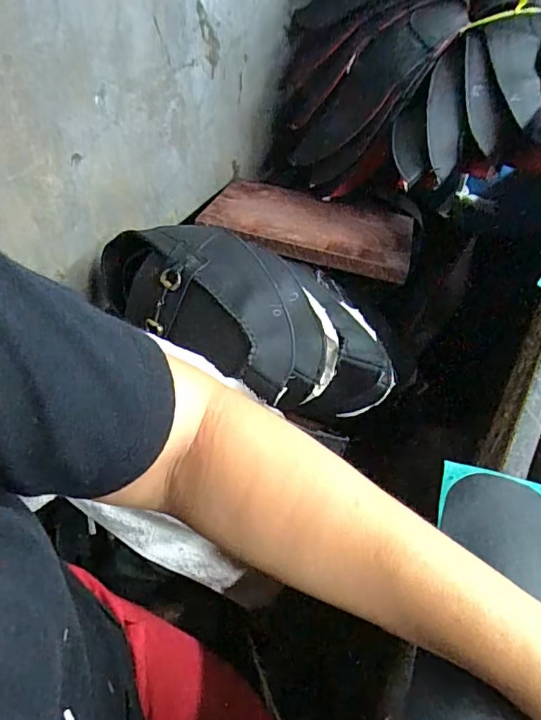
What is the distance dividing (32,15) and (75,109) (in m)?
0.080

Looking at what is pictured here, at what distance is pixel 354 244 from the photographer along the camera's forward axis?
0.642m

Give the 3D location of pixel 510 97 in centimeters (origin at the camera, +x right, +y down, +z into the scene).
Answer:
(27.4, -30.0, 57.3)

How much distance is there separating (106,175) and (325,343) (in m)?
0.312

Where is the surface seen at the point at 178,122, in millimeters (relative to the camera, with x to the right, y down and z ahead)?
(-114, -295, 621)

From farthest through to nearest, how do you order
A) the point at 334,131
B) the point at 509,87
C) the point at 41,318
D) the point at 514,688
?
the point at 334,131
the point at 509,87
the point at 514,688
the point at 41,318

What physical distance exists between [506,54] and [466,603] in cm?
62.4

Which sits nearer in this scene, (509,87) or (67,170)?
(67,170)

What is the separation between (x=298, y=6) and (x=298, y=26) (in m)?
0.032

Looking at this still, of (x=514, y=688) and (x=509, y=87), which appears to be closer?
(x=514, y=688)

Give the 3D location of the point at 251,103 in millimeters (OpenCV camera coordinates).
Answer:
(-28, -374, 730)

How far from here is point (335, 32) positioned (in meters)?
0.678

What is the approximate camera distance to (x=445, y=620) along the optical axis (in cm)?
22.3

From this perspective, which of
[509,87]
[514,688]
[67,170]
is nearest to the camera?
[514,688]

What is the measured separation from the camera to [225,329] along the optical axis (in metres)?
0.474

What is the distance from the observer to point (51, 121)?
46.9cm

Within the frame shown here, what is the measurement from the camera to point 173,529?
1.488 feet

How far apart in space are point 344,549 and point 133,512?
0.864 ft

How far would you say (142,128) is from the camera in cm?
57.7

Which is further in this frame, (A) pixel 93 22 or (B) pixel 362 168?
(B) pixel 362 168

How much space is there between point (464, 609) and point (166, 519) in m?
0.293

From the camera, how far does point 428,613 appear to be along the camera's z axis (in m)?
0.226

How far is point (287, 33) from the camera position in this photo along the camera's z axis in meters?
0.696
